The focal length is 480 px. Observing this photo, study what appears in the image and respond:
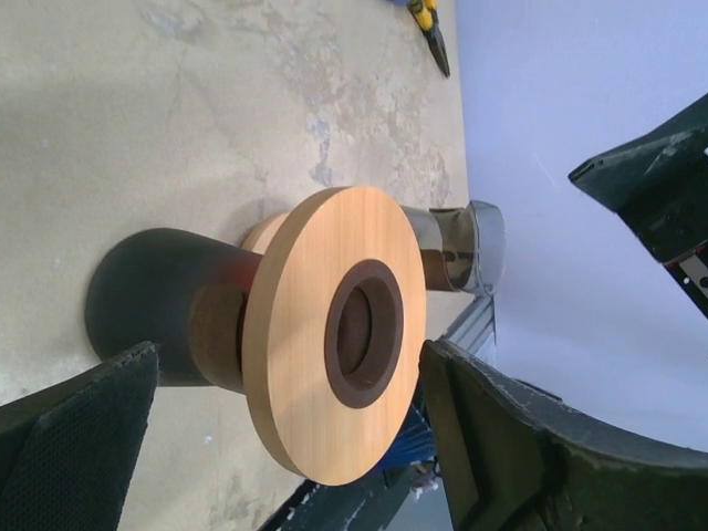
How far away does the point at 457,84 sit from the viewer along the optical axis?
66.6 cm

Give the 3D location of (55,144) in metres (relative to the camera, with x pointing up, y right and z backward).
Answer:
(0.060, -0.146, -0.223)

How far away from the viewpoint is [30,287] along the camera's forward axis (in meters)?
0.215

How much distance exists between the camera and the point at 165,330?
0.697 feet

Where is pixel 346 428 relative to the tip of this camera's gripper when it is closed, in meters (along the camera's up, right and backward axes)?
(-0.039, 0.015, -0.041)

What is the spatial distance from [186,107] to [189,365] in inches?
6.50

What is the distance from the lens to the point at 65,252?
22.8 centimetres

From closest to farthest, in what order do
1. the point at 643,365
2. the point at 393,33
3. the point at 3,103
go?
the point at 3,103 < the point at 393,33 < the point at 643,365

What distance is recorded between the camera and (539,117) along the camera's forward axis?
68.9 centimetres

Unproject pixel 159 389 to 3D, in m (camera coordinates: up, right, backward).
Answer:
(-0.075, -0.117, -0.278)

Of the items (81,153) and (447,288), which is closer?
(81,153)

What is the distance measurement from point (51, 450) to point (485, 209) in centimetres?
34.0

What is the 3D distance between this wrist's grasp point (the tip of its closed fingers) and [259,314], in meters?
0.016

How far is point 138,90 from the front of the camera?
0.260 m

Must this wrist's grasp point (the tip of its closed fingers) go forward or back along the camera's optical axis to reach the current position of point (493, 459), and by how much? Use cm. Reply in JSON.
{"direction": "back", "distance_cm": 5.3}

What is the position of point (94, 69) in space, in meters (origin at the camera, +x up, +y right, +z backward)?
(0.102, -0.135, -0.237)

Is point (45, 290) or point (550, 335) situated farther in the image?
point (550, 335)

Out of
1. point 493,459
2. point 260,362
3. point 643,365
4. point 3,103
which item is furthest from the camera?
point 643,365

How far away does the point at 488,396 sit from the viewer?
9.9 cm

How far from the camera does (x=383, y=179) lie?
50.1cm

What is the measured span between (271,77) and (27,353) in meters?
0.247

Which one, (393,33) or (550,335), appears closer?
(393,33)

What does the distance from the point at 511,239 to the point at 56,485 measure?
0.746m

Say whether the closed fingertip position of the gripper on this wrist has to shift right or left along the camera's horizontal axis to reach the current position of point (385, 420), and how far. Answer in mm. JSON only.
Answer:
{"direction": "right", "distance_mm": 32}

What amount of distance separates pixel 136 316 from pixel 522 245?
0.648 meters

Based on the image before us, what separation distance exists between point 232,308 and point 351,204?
0.210ft

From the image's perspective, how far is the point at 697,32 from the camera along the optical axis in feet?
1.891
